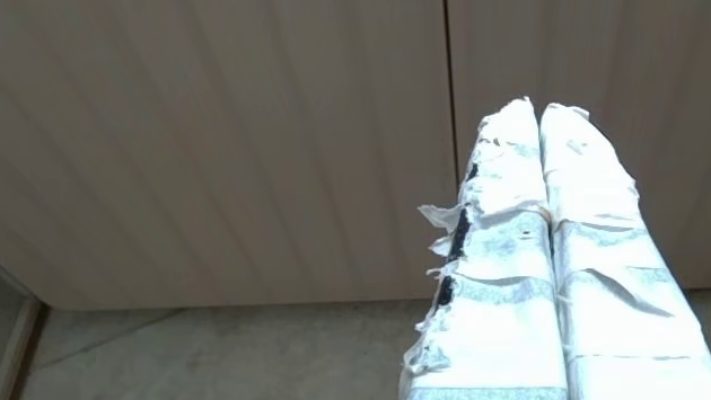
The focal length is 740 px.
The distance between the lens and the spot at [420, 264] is 70 cm.
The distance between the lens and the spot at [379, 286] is 75 cm.
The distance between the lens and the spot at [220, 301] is 79 cm.
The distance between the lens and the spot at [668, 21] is 41 cm.
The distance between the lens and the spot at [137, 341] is 86 cm.
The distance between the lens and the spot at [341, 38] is 45 cm.
